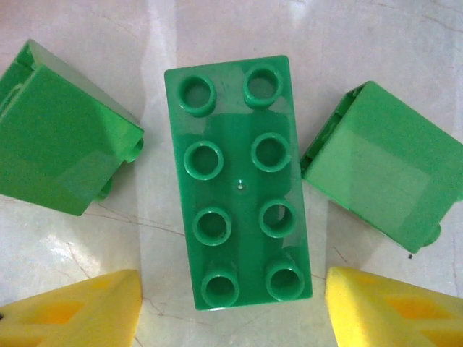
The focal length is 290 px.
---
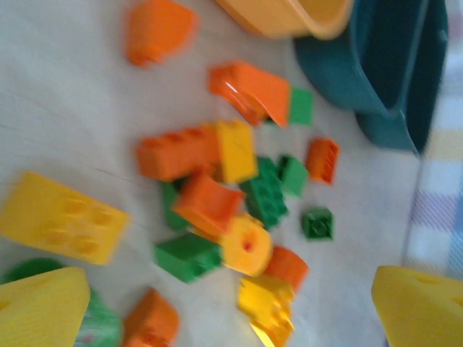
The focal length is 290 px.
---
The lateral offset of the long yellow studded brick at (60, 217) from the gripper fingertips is 8cm to the left.
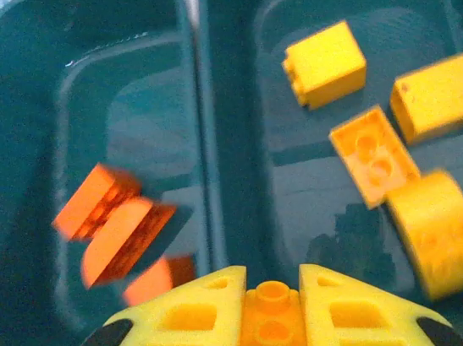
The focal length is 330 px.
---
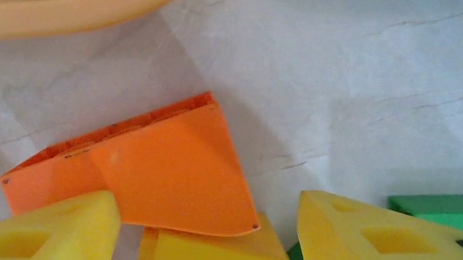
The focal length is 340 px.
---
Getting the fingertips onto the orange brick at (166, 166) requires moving 1cm to the left, 1cm up and 0cm forward.
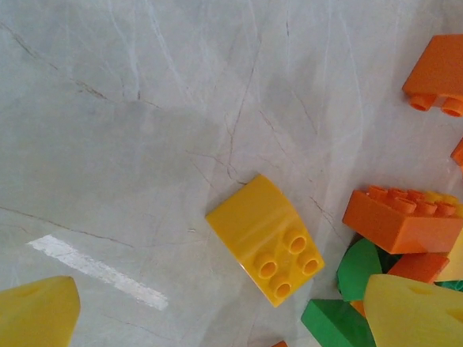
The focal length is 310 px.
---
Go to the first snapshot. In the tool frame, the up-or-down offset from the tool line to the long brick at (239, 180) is 4cm up.
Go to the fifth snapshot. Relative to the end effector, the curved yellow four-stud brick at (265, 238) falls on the right.
